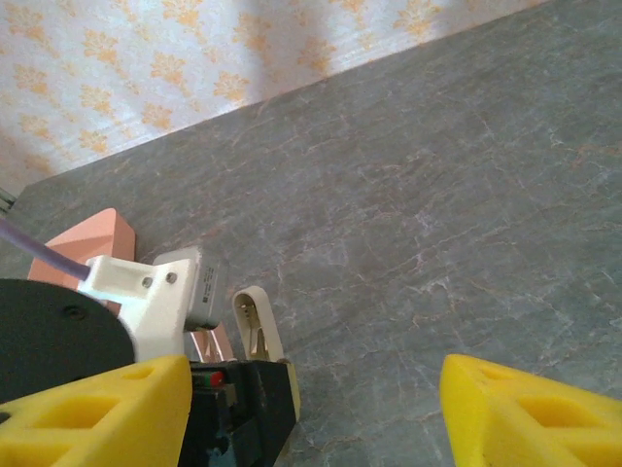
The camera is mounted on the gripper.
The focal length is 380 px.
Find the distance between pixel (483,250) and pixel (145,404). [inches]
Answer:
11.8
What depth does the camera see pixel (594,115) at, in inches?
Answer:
13.8
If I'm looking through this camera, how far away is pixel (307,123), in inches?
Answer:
20.4
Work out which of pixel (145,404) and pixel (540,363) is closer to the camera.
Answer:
pixel (145,404)
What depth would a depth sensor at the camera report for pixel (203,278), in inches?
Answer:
7.9
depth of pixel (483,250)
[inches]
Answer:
12.4
